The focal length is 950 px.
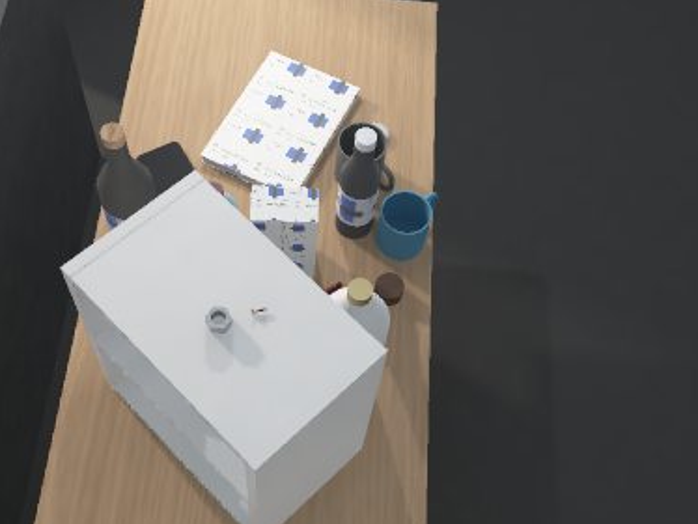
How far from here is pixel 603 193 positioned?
7.663 ft

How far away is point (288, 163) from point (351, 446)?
1.654 ft

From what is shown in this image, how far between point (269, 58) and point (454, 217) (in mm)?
767

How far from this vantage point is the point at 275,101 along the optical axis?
5.287ft

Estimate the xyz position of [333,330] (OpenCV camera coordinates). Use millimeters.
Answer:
(-17, 76, 1050)

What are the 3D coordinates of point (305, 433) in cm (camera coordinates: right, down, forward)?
(-4.7, 18.5, 102.0)

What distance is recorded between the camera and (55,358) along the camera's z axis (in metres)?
2.016

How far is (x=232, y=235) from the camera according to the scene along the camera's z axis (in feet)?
3.608

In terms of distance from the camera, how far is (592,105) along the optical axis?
2.467 m

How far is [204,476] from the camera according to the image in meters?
1.295

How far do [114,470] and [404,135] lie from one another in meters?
0.725

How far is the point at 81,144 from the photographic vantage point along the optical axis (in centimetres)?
209.6

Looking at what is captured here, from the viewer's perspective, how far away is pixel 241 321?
1.048 metres

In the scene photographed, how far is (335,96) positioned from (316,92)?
0.032 m

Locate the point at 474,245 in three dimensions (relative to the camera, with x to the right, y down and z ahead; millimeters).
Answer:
(296, -39, 2237)

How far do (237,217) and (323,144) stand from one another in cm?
49.2

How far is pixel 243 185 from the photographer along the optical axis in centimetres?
154.8
